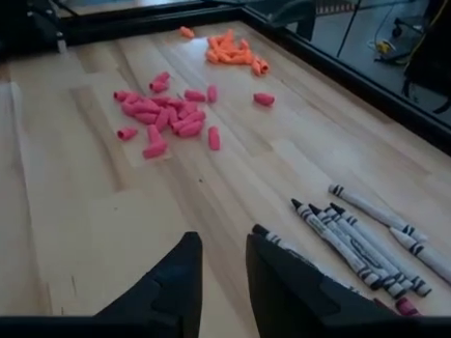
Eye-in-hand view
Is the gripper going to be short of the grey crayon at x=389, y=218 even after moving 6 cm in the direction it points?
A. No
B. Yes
B.
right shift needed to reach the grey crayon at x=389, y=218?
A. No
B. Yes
B.
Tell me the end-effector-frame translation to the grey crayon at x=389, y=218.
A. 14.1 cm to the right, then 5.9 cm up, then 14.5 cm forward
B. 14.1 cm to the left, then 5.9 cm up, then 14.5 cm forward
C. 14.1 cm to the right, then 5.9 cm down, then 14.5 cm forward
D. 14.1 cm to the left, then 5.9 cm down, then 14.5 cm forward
C.
